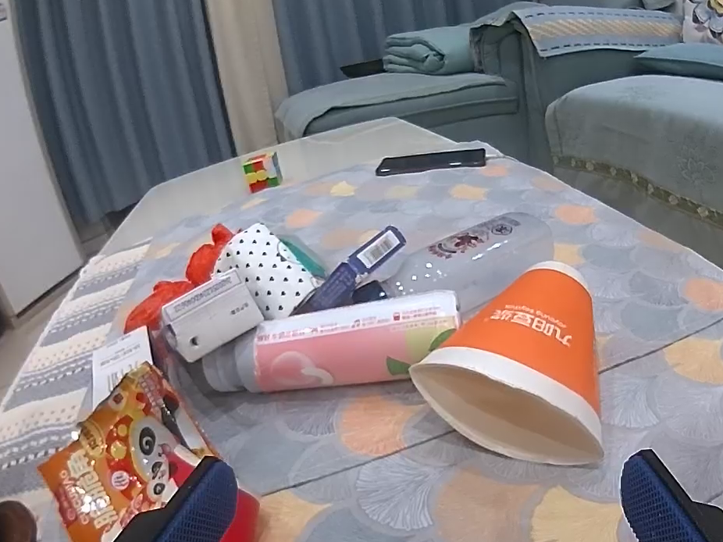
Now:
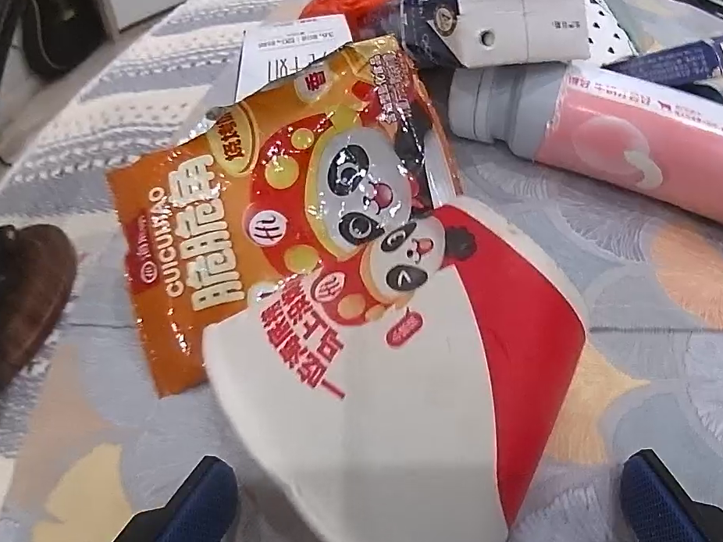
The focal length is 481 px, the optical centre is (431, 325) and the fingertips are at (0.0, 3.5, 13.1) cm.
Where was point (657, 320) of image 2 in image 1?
[337, 466]
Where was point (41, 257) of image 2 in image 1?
[13, 521]
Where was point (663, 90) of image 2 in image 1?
[317, 316]
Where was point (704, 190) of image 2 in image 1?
[358, 369]
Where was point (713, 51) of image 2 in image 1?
[349, 265]
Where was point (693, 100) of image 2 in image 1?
[336, 312]
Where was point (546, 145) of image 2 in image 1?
[261, 384]
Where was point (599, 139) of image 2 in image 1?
[284, 369]
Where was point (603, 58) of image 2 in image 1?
[292, 303]
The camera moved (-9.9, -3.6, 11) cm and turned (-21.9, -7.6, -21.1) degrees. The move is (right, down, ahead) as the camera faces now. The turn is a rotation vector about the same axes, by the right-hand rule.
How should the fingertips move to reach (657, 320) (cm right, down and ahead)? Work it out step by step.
Match in image 1: (337, 466)
Lens distortion: too large to triangulate
Estimated depth ≈ 14.9 cm
Right of the camera ≈ 7.6 cm
Down from the camera ≈ -0.2 cm
From the fingertips = (right, down, depth) − fingertips = (7.6, -0.2, 14.9) − (0.0, 3.5, 13.1) = (7.6, -3.7, 1.8) cm
Between the fingers? no
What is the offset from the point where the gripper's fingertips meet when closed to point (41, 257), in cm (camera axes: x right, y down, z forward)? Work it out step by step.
Match in image 1: (13, 521)
Lens distortion: too large to triangulate
Estimated depth ≈ 15.2 cm
Right of the camera ≈ -16.4 cm
Down from the camera ≈ -2.9 cm
From the fingertips = (right, down, depth) − fingertips = (-16.4, -2.9, 15.2) − (0.0, 3.5, 13.1) = (-16.4, -6.4, 2.1) cm
Between the fingers? no
